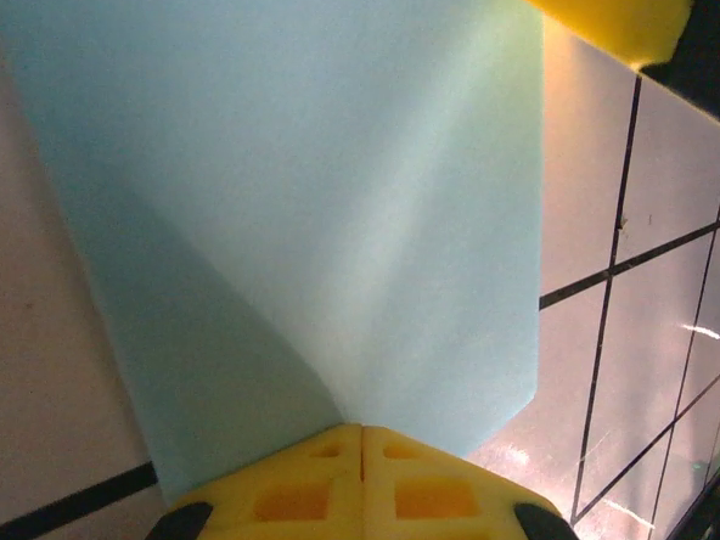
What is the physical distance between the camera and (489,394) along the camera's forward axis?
120mm

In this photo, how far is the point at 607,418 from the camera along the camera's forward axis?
0.180m

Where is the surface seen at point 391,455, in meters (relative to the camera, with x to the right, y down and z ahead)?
(0.005, 0.031, 0.080)

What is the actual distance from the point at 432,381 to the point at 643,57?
70 millimetres

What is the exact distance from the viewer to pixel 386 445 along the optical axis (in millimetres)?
82

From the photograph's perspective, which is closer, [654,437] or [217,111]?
[217,111]

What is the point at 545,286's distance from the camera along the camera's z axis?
0.128 meters

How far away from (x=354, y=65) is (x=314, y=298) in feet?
0.122

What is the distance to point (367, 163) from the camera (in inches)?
3.15

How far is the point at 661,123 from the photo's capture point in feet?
0.496

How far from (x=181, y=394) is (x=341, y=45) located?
0.184 ft

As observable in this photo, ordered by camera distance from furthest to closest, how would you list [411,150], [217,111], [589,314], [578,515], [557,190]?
1. [578,515]
2. [589,314]
3. [557,190]
4. [411,150]
5. [217,111]

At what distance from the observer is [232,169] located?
0.065 metres

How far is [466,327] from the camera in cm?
10.9

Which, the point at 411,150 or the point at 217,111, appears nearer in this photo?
the point at 217,111

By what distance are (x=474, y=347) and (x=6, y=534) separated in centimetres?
9.0

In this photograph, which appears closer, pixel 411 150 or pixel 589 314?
pixel 411 150

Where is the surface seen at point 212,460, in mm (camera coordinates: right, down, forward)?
(-23, 30, 74)

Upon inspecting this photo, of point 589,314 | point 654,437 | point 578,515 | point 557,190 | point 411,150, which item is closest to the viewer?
point 411,150

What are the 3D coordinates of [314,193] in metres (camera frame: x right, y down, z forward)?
(-0.007, -0.012, 0.075)

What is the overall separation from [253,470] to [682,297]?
20.4cm

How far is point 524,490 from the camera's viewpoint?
0.224 feet

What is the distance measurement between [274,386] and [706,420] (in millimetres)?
313
